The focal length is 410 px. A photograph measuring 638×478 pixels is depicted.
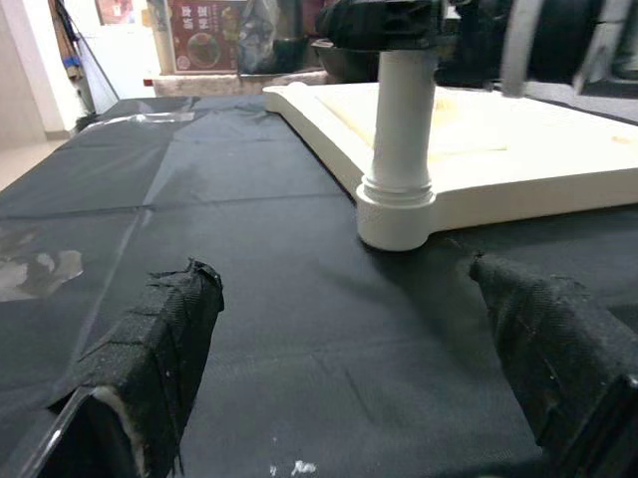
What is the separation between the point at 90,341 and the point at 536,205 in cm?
31.4

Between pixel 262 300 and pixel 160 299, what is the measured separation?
15.7cm

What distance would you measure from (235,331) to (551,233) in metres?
0.243

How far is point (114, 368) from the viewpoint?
0.061 m

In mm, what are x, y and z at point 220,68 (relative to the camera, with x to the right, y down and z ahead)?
(-288, -497, 1159)

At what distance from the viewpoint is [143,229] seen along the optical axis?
1.030ft

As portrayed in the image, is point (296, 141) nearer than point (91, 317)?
No

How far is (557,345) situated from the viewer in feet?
0.235

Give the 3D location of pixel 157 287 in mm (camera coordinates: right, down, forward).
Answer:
(-33, 10, 82)

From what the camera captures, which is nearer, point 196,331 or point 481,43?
point 196,331

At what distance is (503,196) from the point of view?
0.971 feet

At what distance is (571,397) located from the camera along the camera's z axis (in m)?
0.067

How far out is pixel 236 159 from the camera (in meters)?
0.464

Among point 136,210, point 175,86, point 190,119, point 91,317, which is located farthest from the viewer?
point 175,86

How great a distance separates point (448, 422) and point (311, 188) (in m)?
0.262

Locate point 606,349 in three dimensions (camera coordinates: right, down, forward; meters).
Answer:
(0.045, 0.017, 0.063)

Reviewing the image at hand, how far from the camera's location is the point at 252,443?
0.155m

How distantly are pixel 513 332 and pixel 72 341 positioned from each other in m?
0.208

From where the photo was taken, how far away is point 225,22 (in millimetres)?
1107

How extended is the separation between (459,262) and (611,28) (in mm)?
147

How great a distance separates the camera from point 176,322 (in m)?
0.075

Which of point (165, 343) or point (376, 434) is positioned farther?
point (376, 434)

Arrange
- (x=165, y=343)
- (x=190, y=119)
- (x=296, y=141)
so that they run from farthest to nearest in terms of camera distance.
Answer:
1. (x=190, y=119)
2. (x=296, y=141)
3. (x=165, y=343)
